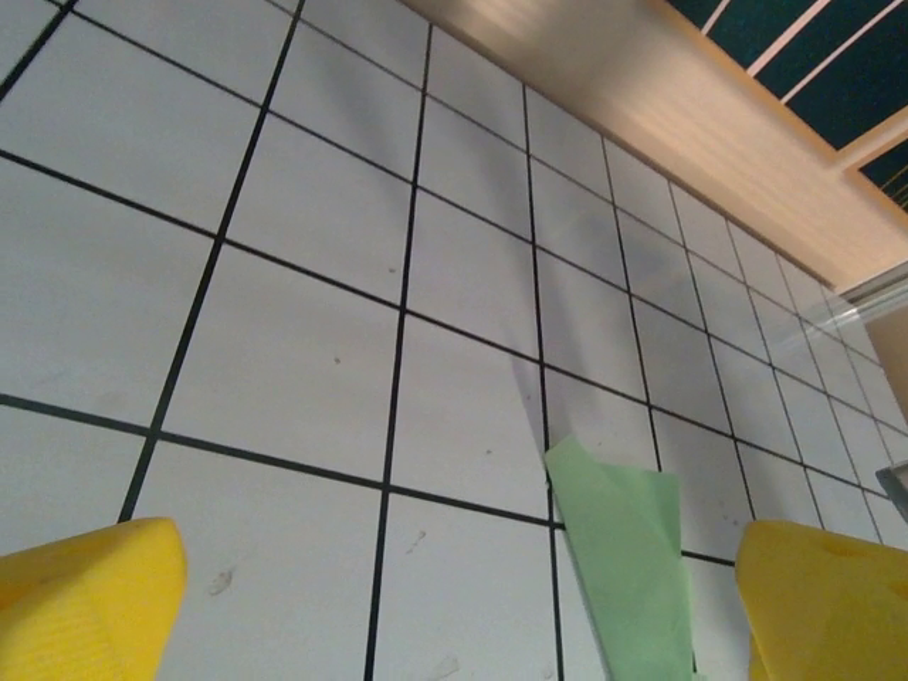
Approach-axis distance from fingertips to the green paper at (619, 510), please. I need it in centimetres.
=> 18.6
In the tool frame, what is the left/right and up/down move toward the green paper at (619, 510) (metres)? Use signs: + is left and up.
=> -0.097, -0.165
